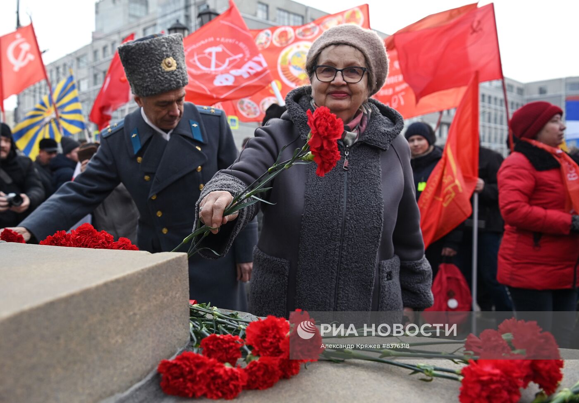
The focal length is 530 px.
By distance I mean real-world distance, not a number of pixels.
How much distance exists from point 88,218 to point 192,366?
10.1 ft

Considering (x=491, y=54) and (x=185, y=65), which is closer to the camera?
(x=185, y=65)

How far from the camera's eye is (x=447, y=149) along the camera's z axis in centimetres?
440

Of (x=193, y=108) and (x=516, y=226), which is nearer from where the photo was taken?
(x=193, y=108)

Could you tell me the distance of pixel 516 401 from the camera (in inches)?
41.6

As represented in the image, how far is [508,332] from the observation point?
1.18 metres

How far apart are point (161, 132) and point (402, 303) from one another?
5.01ft

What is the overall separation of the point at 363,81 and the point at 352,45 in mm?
146

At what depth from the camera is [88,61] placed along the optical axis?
4803 centimetres

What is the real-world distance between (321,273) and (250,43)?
3.85m

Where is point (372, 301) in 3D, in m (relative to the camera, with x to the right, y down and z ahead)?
(0.33, 0.40, 2.12)

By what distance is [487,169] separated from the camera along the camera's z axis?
16.5 feet

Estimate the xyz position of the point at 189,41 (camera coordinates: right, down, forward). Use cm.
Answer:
(-107, -171, 566)

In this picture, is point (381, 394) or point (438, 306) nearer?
point (381, 394)

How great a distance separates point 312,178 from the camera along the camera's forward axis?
204cm

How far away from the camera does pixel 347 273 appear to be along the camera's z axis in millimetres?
2027

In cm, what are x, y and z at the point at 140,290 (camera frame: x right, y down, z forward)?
(-29, 17, 102)

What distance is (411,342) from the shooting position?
1386 mm

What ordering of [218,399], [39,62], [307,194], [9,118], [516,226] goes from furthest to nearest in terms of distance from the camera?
[9,118] > [39,62] > [516,226] > [307,194] > [218,399]

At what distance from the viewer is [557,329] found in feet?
11.9

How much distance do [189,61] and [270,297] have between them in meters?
3.99

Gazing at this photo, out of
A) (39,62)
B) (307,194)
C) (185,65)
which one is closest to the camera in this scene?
(307,194)

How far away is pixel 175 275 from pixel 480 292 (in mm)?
4532
